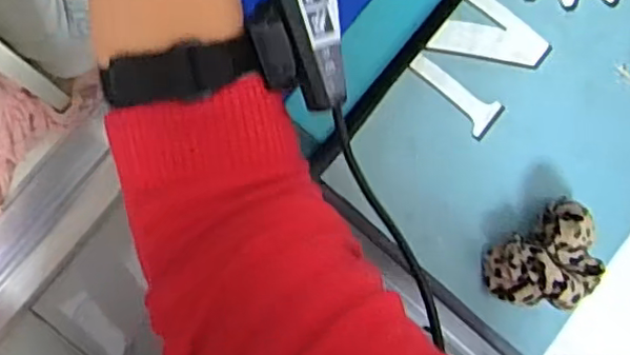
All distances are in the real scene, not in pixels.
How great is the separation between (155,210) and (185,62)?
71mm

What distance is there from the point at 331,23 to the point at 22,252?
522 millimetres

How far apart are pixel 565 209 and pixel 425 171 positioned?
0.248 ft

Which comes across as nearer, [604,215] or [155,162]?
[155,162]

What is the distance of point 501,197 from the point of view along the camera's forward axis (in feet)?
1.27

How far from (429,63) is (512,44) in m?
0.05

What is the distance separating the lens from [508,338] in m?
0.39

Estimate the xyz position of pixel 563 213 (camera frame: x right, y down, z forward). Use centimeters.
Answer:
(13.1, 1.9, 35.8)

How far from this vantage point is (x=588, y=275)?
1.167ft

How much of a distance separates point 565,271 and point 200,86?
8.40 inches

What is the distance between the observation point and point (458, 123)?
0.38m

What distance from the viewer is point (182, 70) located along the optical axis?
287 mm

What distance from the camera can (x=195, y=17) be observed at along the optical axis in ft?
0.95

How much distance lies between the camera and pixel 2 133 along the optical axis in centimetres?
65.9

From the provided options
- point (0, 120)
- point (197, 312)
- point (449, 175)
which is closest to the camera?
point (197, 312)

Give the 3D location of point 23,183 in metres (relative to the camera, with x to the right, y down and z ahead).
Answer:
(-0.315, 0.007, 0.684)

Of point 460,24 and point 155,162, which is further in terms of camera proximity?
point 460,24

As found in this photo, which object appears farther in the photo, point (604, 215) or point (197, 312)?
point (604, 215)

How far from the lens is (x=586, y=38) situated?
39.9 centimetres

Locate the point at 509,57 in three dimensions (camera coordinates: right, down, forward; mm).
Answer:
(113, -71, 389)

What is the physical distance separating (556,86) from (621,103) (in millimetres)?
44

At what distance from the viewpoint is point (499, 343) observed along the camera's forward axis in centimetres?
38.8

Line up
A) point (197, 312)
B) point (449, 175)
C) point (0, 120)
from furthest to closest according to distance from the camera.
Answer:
point (0, 120) > point (449, 175) > point (197, 312)
